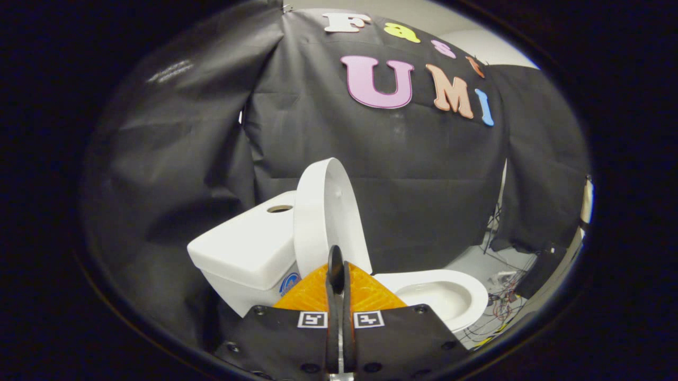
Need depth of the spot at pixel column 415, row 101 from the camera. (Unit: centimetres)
~57.2 cm
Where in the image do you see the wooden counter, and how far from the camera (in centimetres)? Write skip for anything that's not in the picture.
skip
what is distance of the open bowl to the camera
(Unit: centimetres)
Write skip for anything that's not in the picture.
~38.8 cm
